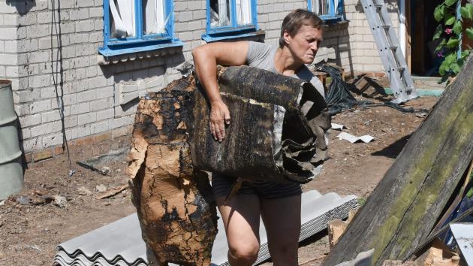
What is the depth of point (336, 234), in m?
5.85
